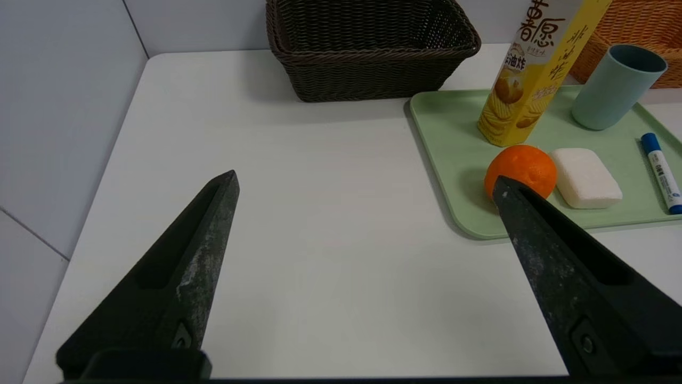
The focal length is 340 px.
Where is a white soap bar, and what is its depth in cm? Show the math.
Pixel: (586, 182)
Opposite edges: (569, 148), (599, 208)
Size in the image = √((599 - 569)² + (208 - 148)²) = 67 px
Actual size ≈ 8.6 cm
Depth = focal length · actual size / size in the image = 340 · 8.6 / 67 = 43.6 cm
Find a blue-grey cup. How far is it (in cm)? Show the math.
Pixel: (598, 97)
Opposite edges: (596, 68), (634, 103)
Size in the image = √((634 - 596)² + (103 - 68)²) = 52 px
Actual size ≈ 7.0 cm
Depth = focal length · actual size / size in the image = 340 · 7.0 / 52 = 45.8 cm
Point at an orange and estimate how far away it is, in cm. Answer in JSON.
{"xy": [522, 163], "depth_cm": 37.0}
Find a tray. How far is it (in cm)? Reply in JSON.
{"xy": [446, 110], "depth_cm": 53.1}
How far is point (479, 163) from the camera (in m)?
0.47
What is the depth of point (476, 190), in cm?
43.6
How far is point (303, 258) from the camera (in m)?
0.37
